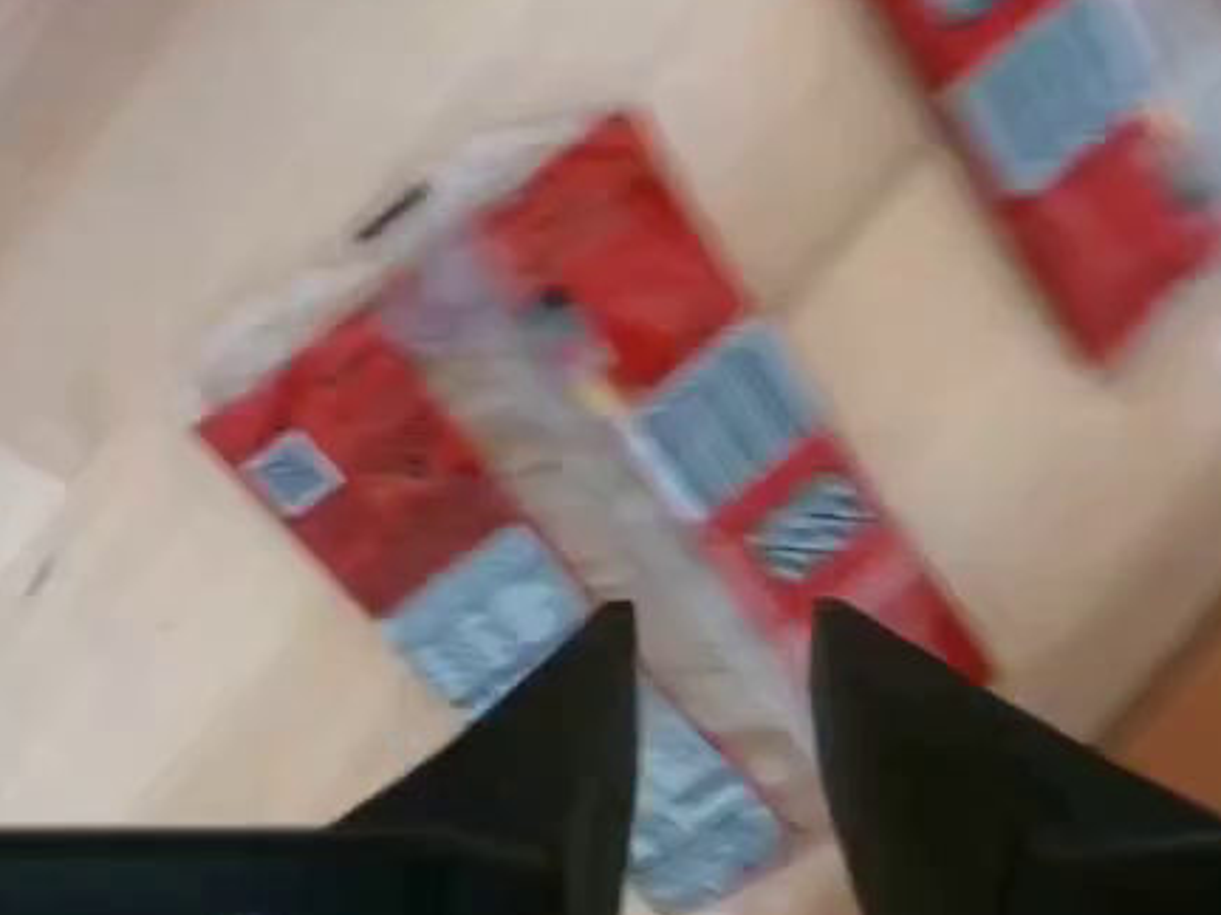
Input: The barcode at (x=1064, y=80) — real length (millimetres)?
Output: 42
